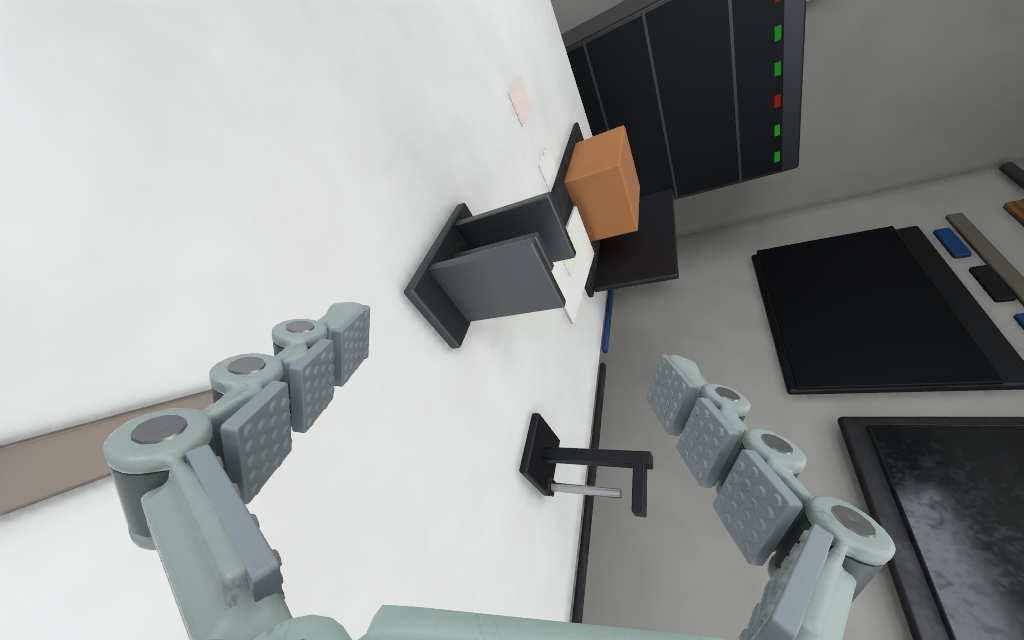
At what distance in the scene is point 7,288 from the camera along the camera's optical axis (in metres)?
0.21

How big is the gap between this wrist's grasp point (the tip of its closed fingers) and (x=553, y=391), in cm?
72.1

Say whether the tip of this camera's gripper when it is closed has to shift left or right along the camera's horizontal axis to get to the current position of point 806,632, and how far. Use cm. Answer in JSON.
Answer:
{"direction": "right", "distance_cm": 4.6}

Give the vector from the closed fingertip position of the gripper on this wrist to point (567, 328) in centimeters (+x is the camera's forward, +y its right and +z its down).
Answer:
(83.0, 14.7, 0.9)

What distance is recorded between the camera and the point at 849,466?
142.2 centimetres

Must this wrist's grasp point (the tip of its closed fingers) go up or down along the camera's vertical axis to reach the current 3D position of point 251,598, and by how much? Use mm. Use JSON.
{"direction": "down", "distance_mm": 26}

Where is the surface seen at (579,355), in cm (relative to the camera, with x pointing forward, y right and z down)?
(103.5, 19.0, 10.0)

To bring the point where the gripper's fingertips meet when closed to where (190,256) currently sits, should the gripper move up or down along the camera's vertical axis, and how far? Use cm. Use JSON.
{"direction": "up", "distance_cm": 6.3}

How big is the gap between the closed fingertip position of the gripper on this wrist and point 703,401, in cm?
6.9

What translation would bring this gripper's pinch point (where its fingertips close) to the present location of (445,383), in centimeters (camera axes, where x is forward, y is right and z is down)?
(37.4, -9.6, 7.7)

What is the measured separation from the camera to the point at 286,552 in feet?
1.03

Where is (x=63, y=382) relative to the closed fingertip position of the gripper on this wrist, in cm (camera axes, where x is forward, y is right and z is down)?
(7.2, -27.1, 2.4)

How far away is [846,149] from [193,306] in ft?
9.78

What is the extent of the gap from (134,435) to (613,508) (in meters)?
1.91

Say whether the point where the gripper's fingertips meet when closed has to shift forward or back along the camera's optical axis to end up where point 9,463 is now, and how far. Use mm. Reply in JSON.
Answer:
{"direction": "forward", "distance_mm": 47}

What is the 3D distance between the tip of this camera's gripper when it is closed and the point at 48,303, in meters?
0.29

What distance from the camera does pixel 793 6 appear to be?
137.8 centimetres

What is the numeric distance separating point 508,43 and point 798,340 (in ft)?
6.00

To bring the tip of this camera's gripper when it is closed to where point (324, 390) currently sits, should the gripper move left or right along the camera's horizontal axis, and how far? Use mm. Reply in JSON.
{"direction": "left", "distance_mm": 58}

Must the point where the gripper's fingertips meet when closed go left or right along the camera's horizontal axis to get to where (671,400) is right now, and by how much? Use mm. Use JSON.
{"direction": "right", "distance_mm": 58}
